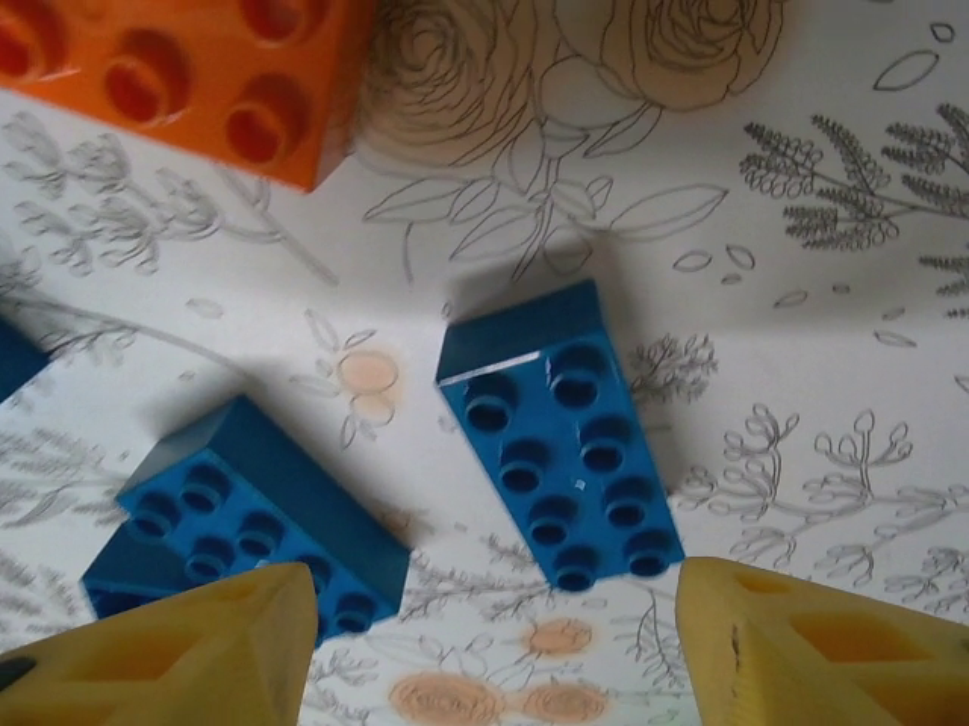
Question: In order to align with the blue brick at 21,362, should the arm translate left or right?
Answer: left

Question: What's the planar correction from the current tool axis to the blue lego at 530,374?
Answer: 6 mm right, 26 mm up

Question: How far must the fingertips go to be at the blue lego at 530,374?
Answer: 35 mm

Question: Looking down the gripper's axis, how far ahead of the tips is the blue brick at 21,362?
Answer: 44 mm

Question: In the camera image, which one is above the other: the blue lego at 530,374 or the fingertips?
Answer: the blue lego at 530,374

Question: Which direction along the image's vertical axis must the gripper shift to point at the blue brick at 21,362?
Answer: up

